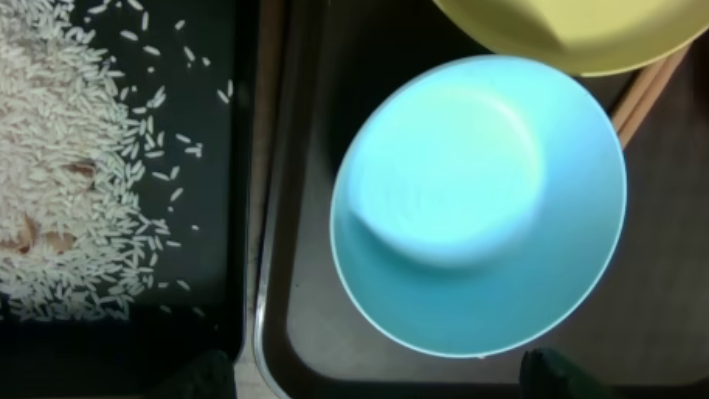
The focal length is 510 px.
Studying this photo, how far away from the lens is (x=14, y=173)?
0.199 m

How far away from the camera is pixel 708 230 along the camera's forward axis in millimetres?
266

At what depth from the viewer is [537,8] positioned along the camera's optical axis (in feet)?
0.715

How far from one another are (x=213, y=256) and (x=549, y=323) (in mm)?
148

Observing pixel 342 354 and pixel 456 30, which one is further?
pixel 342 354

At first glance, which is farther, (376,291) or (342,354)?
(342,354)

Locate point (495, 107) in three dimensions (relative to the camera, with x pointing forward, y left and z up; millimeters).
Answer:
(221, -63, 41)

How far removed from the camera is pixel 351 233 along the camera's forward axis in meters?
0.220

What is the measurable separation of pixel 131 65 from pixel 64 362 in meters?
0.125

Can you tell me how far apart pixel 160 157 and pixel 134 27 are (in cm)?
5.1

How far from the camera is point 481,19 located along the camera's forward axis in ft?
0.697

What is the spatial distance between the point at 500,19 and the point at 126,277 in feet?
0.647

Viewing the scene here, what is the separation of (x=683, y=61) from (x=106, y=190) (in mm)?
271

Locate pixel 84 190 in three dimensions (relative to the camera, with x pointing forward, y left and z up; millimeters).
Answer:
(208, 109, 4)

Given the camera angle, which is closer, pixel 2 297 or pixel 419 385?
pixel 2 297

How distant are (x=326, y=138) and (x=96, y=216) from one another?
0.330 feet

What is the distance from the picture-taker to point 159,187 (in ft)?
0.703

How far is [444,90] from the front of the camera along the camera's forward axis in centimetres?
21.3

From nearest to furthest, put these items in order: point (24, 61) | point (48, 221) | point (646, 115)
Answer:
point (24, 61) → point (48, 221) → point (646, 115)

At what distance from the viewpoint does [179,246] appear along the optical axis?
22.3 cm

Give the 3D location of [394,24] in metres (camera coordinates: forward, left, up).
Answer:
(0.212, -0.017, 0.074)

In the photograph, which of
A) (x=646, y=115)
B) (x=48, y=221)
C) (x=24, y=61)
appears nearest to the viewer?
(x=24, y=61)

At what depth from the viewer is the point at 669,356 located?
0.934 ft
